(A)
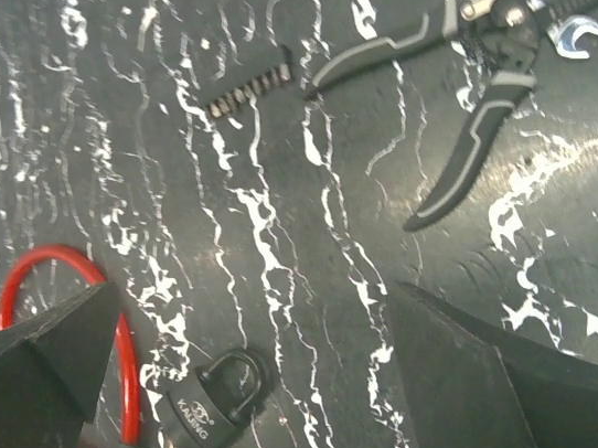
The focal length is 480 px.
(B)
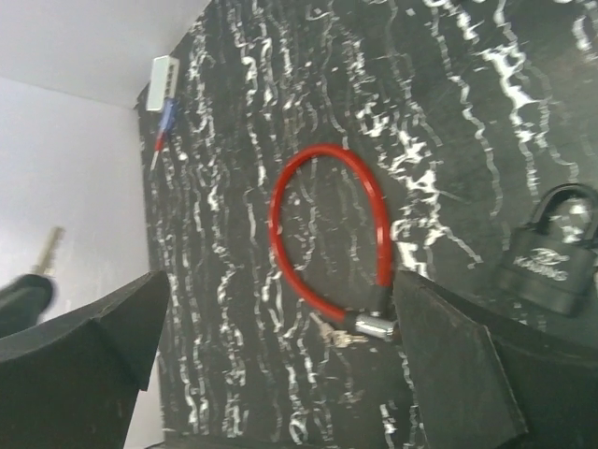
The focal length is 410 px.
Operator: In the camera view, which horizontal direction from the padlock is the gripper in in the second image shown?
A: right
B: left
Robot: B
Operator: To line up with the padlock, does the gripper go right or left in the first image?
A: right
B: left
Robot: B
